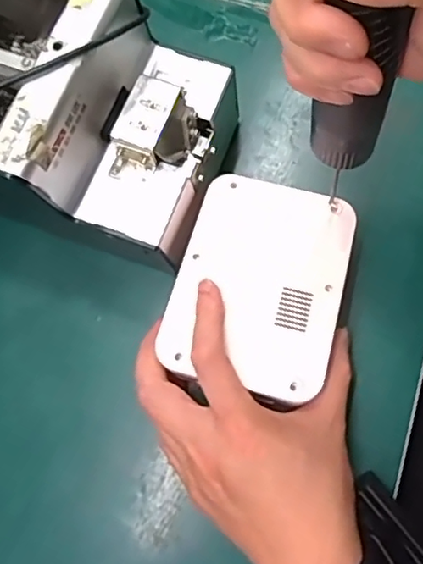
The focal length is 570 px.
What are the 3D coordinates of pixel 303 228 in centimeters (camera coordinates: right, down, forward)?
(5.8, -3.4, 35.5)

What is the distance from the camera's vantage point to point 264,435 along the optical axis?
314 millimetres

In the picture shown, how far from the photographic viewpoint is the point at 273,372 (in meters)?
0.333

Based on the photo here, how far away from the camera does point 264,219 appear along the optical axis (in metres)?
0.361

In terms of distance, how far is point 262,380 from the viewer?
13.07 inches

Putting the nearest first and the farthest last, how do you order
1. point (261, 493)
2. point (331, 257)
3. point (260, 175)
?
point (261, 493), point (331, 257), point (260, 175)

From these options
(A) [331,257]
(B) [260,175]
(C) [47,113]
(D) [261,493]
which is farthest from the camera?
(B) [260,175]

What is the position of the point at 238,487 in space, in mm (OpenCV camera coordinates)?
(16, 104, 320)

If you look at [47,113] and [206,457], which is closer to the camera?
[47,113]

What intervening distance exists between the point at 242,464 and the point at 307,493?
0.036 m

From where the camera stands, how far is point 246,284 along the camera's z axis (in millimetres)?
348

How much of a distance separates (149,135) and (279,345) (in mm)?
140

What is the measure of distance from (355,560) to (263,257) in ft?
0.539

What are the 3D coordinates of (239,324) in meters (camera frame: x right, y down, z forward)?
(0.017, 0.024, 0.342)

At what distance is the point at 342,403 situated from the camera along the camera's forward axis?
1.131 feet

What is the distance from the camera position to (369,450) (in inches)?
14.77

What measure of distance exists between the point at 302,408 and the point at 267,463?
3.8 centimetres

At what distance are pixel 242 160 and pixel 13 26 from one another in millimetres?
176

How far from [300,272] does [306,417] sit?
81 millimetres

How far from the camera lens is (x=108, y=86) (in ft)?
1.127

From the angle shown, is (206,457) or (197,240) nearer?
(206,457)

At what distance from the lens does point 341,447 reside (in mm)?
333

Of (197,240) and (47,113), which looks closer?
(47,113)
